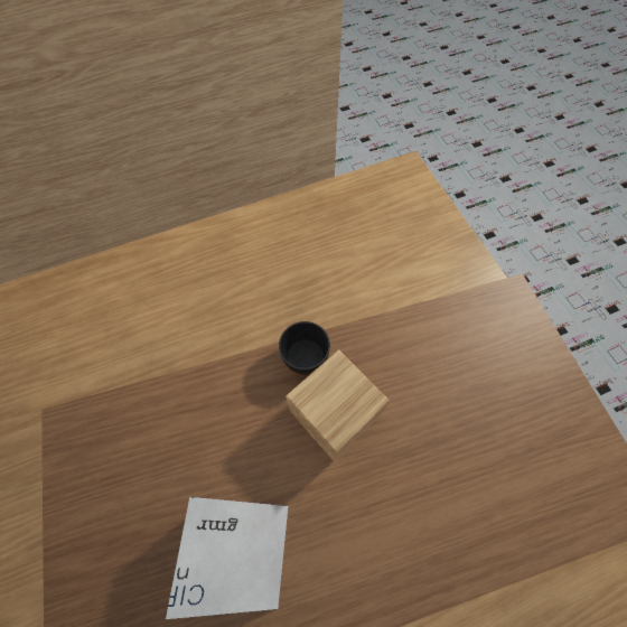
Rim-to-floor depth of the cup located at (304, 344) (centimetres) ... 2.9
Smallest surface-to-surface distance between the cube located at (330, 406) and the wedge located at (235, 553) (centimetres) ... 5.1
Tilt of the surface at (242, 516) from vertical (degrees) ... 47
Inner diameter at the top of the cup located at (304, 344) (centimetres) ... 4.2
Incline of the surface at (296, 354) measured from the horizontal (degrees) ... 0
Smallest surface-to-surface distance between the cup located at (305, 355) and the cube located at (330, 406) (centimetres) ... 0.6
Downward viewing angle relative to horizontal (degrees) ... 64
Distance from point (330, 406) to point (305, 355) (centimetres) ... 8.2
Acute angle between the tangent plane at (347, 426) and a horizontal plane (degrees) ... 0
